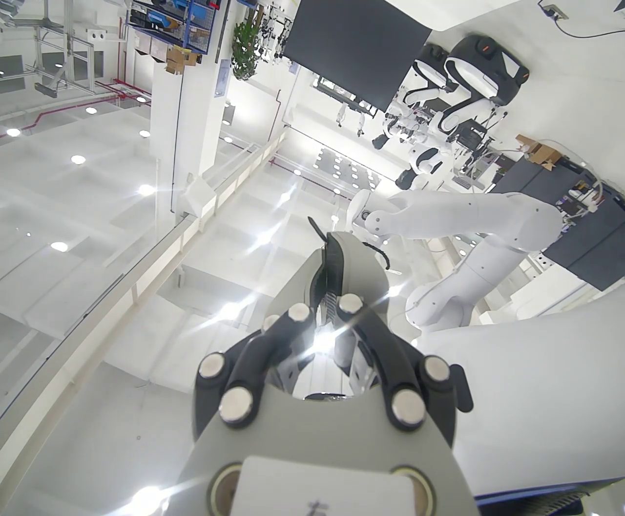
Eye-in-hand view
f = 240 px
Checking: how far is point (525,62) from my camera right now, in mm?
About 1533 mm.
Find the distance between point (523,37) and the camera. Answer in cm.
About 131.2 cm.
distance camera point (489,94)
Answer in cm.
About 166.6 cm.
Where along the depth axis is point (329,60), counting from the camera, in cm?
About 135.1 cm.
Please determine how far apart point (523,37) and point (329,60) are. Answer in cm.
About 122.8 cm.
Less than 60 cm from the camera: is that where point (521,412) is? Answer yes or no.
Yes.
